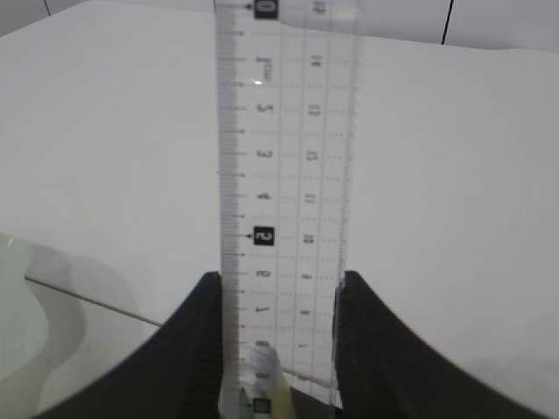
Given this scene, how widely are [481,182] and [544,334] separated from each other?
0.163 metres

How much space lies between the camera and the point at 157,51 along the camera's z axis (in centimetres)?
66.5

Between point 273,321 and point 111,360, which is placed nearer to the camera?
point 273,321

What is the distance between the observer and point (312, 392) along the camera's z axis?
12.2 cm

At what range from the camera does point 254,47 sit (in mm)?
92

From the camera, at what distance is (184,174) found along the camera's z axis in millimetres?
430

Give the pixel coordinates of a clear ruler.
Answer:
[285, 175]

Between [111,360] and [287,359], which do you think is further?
[111,360]

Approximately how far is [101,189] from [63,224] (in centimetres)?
5.1

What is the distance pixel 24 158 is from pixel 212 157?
197mm

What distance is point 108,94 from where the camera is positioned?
56.0 centimetres

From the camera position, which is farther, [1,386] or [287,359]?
[1,386]

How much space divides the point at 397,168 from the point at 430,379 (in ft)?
1.230

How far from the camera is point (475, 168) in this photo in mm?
426

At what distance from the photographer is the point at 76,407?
2.49 inches

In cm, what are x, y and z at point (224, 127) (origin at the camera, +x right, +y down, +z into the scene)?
(-1.3, -1.9, 9.8)

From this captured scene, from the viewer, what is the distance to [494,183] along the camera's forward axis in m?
0.408

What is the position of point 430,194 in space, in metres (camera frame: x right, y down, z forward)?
(0.139, -0.014, 0.398)
